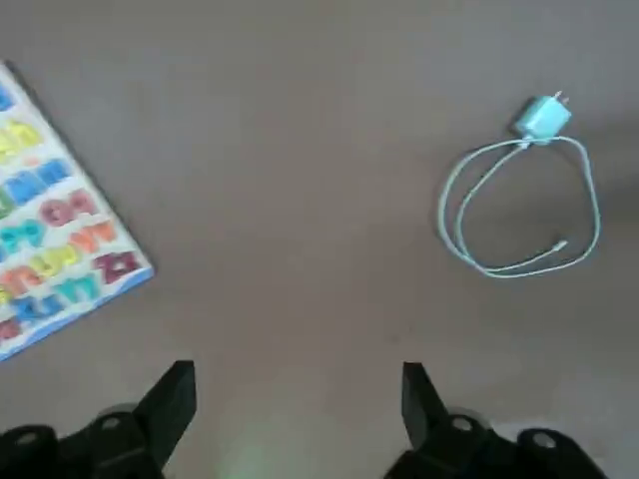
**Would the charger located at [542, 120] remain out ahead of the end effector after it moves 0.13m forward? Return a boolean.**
true

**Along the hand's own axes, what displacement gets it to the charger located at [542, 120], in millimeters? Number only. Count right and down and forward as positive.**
259, -157, 316

